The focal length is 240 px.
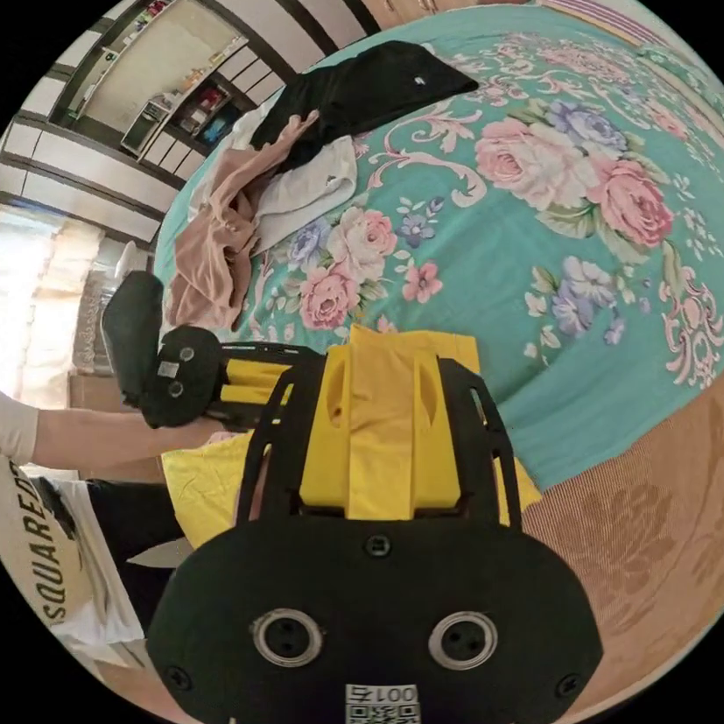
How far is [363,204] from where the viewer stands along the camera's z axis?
12.82 inches

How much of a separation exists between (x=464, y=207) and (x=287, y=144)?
36.8 cm

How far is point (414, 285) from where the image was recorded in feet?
0.943

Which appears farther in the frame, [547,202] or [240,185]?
[240,185]

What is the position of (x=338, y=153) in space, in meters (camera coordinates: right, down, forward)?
(-0.047, -0.375, 0.347)

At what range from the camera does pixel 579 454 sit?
0.193m

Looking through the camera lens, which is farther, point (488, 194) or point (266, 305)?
point (266, 305)

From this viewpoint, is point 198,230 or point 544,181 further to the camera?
point 198,230

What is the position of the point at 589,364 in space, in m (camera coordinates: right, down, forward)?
(0.243, 0.005, 0.194)

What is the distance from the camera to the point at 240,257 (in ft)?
1.313

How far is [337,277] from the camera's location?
0.336 meters

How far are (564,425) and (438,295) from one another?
0.208 metres

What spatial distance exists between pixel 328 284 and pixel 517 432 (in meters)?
0.310

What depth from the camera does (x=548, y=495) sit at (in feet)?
0.681

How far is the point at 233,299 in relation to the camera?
1.370ft

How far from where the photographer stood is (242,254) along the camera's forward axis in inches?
15.71

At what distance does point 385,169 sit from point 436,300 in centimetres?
24.2

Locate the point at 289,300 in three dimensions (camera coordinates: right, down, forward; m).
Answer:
(-0.116, -0.097, 0.373)

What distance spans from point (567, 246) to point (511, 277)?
8.5 centimetres

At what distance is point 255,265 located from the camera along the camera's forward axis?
0.415 m

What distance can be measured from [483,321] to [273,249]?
36.4 centimetres
